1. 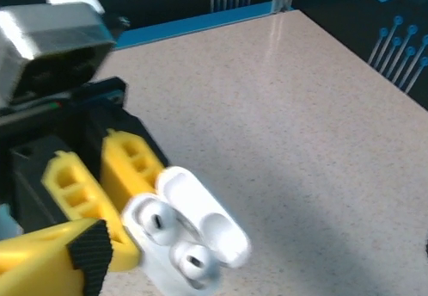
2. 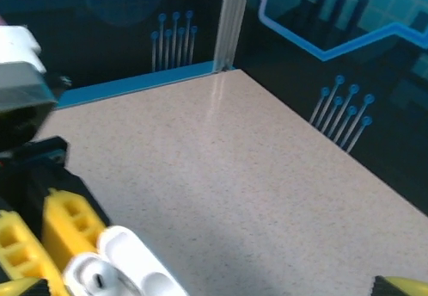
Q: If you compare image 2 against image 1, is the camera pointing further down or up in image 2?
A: Up.
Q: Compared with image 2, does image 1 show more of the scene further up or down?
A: Down.
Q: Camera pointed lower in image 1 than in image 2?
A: Yes.
